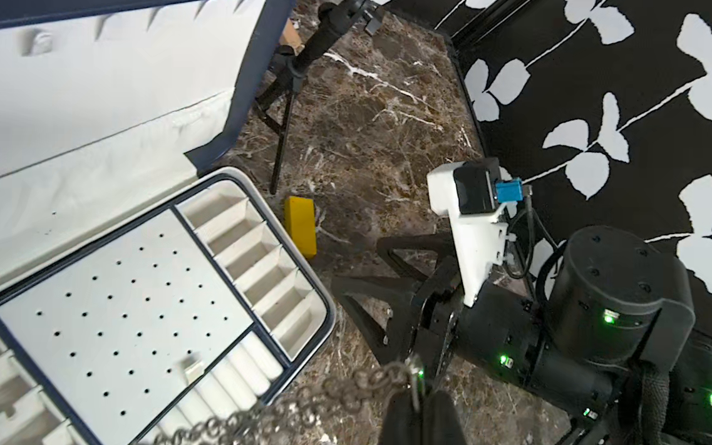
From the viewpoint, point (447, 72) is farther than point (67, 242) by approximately 48.9 centimetres.
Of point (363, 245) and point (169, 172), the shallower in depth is point (169, 172).
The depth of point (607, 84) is 66.0 centimetres.
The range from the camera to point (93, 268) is 29.2 centimetres.
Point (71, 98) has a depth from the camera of 22.2 centimetres.
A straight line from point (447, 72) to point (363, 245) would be 43.0 centimetres long.
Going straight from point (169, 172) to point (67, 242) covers 7.3 centimetres.
